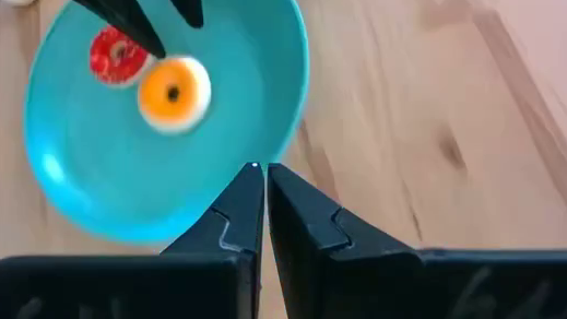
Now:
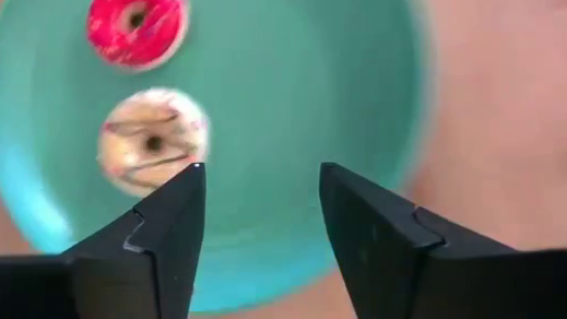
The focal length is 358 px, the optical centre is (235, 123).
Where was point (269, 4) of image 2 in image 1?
[211, 32]
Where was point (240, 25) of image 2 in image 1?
[193, 49]
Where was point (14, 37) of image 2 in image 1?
[45, 72]
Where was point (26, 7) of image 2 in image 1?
[52, 51]
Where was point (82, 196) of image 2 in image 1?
[88, 176]
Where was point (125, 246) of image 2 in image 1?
on the gripper
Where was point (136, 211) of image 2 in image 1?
on the gripper
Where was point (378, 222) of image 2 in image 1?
on the gripper
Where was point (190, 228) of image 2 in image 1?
on the gripper
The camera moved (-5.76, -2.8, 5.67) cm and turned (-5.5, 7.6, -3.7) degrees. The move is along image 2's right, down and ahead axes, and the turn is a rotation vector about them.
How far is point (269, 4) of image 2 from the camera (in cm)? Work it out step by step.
In image 1: (211, 32)
Lens distortion: small
Corrected for the turn = (211, 32) rotated by (5.5, -7.6, 3.7) degrees = (169, -11)
Shift in x = 169 − 269 = -100 px
Pixels from centre = 169 − 235 = -66 px
Depth = (focal length × move right − pixels from centre × move ahead) ÷ shift = (358 × (-5.76) − (-66) × 5.67) ÷ (-100) = (-2062.08 − (-374.22)) ÷ (-100) = -1687.86 ÷ (-100) = 16.9 cm
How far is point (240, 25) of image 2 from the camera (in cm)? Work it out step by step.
In image 1: (193, 49)
Lens distortion: small
Corrected for the turn = (193, 49) rotated by (5.5, -7.6, 3.7) degrees = (148, 6)
Shift in x = 148 − 240 = -92 px
Pixels from centre = 148 − 235 = -87 px
Depth = (focal length × move right − pixels from centre × move ahead) ÷ shift = (358 × (-5.76) − (-87) × 5.67) ÷ (-92) = (-2062.08 − (-493.29)) ÷ (-92) = -1568.79 ÷ (-92) = 17.1 cm
